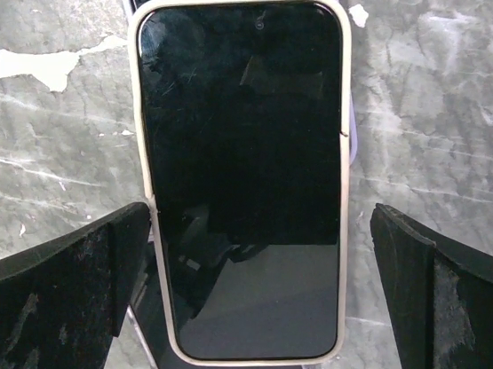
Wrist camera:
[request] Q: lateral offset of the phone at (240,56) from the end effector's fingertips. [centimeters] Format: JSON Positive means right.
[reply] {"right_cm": -0.6}
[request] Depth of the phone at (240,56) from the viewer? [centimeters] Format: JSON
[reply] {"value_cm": 13.1}
